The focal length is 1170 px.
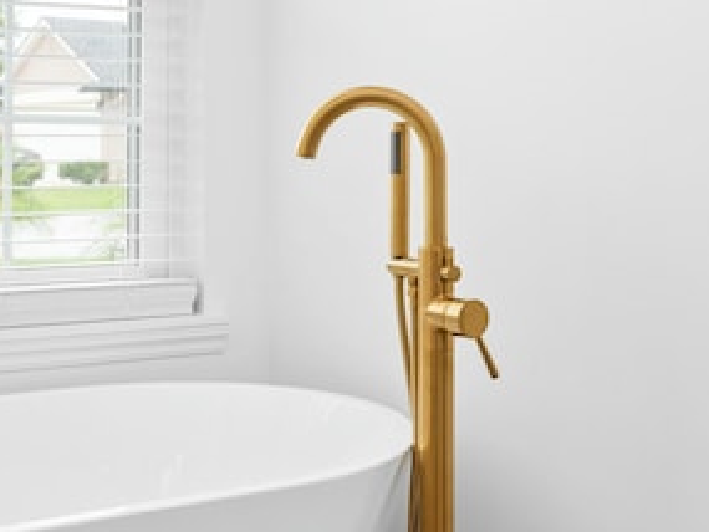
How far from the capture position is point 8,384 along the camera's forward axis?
2326 millimetres

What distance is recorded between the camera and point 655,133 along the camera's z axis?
1.72 meters

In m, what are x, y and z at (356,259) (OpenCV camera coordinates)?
(0.00, -0.01, 2.34)

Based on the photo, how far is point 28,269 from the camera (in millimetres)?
2454

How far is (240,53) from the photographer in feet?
8.37

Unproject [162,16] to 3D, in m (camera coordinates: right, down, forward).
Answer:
(-0.43, -0.56, 2.54)

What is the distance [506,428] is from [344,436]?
33 centimetres

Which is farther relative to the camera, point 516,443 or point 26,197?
point 26,197

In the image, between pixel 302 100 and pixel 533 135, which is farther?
pixel 302 100

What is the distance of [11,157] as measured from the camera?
2.40m

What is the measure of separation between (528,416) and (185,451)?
71 cm

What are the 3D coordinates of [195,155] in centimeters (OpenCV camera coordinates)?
(-35, -24, 254)

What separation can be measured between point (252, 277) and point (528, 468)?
887mm

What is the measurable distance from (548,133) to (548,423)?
0.47 meters

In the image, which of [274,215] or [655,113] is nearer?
[655,113]

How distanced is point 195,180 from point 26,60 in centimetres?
44

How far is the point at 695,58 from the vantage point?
1657mm

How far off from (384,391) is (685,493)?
709 mm

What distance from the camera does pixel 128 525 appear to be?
154 cm

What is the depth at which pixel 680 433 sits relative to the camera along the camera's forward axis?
1717mm

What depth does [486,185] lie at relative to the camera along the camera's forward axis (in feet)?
6.58
